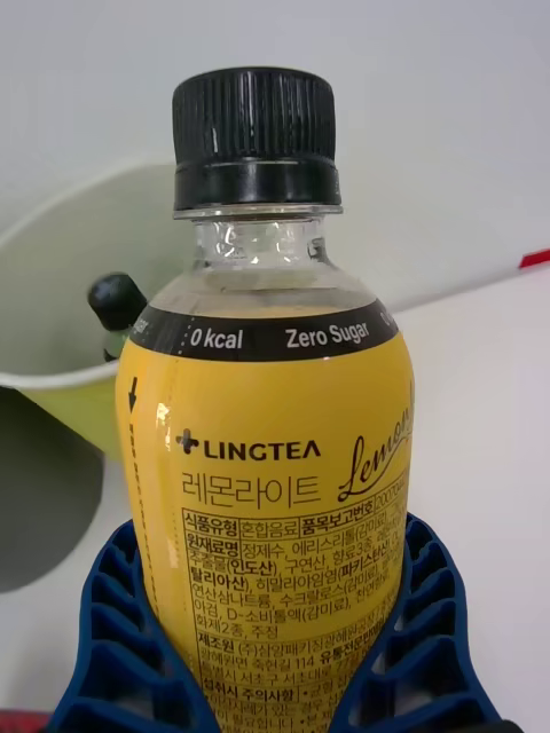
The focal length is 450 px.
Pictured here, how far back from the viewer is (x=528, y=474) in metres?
0.35

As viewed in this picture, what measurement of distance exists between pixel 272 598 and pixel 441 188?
1.296ft

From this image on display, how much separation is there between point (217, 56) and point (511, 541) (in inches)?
15.43

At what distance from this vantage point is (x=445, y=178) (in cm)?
38.5

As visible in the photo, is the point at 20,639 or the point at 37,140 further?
the point at 20,639

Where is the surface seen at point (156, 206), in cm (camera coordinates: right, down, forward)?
(-9.0, -12.4, 34.6)

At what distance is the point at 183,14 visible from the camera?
273 mm

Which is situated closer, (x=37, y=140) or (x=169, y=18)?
(x=169, y=18)

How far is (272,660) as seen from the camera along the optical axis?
0.09 metres

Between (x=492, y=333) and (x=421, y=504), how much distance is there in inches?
7.50

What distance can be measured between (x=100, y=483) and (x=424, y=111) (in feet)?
1.39

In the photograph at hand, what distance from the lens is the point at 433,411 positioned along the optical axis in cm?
39.9

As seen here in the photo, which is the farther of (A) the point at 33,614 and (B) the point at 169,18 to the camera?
(A) the point at 33,614

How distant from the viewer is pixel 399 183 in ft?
1.25

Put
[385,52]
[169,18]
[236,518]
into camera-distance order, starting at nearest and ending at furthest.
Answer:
[236,518] → [169,18] → [385,52]

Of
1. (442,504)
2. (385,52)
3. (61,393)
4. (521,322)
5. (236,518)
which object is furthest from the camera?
(521,322)

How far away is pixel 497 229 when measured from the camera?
0.44 m

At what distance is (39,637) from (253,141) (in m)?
0.41

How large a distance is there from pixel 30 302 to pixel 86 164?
4.36 inches

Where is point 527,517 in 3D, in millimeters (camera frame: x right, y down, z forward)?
(188, 111, 330)

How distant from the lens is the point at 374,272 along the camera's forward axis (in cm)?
45.4

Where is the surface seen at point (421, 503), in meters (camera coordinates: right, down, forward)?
(0.116, 0.107, 0.353)

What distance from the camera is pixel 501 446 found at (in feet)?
1.21
